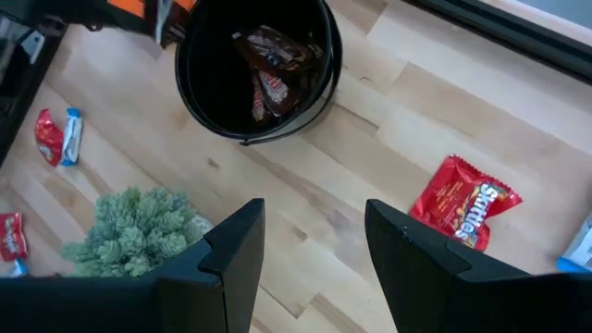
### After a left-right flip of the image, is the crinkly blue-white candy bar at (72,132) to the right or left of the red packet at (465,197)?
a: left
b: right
b

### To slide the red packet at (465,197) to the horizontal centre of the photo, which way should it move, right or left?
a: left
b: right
a

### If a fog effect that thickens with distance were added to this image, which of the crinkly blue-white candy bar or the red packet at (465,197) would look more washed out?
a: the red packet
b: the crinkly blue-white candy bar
b

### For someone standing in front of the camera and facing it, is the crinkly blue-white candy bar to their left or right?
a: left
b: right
b

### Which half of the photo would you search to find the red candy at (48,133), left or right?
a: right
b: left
b

